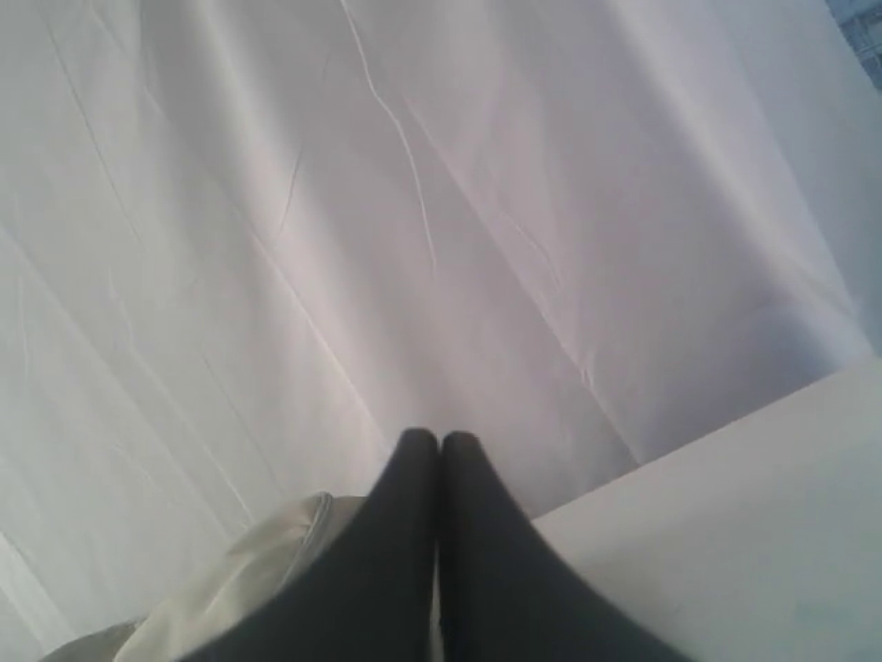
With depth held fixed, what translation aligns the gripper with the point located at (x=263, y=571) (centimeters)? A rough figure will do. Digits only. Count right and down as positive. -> (-10, 22)
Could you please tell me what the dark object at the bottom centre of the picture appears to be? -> It appears to be the pair of dark fingers of the gripper itself.
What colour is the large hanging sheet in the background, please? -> White, with a slight pinkish-grey tint.
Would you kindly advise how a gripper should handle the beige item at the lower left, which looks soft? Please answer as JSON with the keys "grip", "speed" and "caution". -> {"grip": "gently pinch a raised fold", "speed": "slow", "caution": "avoid snagging the nearby hanging sheet"}
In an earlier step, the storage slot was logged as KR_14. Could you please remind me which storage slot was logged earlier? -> KR_14
